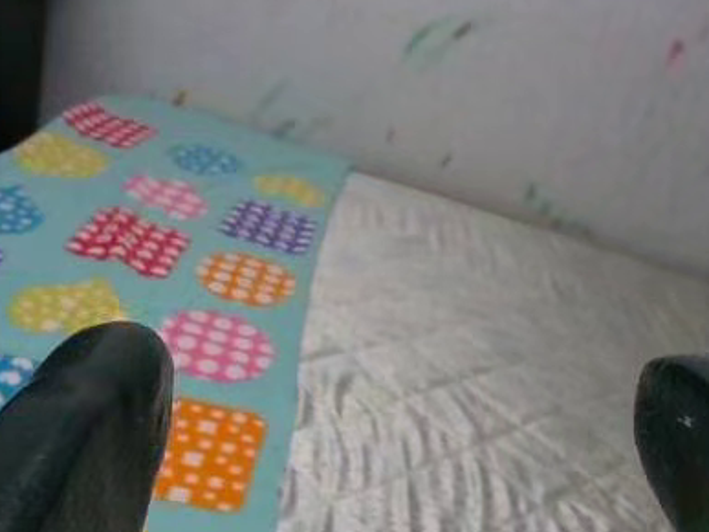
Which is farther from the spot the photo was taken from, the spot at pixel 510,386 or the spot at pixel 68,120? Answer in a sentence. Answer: The spot at pixel 68,120 is deeper.
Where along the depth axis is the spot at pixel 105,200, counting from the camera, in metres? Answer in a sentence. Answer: The depth is 1.003 m.
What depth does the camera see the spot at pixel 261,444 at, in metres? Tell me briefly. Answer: Depth: 0.677 m.
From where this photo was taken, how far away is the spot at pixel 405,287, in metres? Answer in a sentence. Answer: I'd say 1.052 m.
